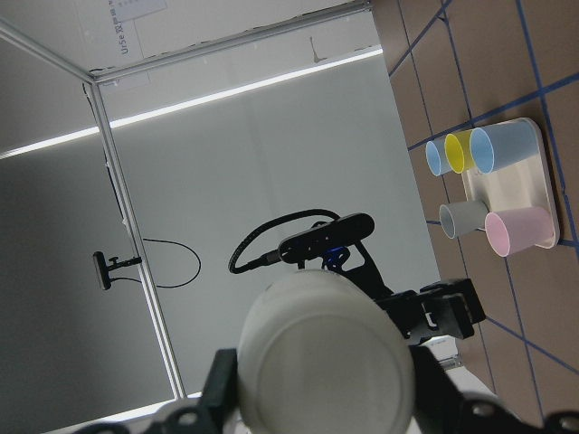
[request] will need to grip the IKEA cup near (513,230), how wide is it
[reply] Approx. 2.6 inches
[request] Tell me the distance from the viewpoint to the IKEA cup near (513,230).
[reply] Approx. 26.1 inches
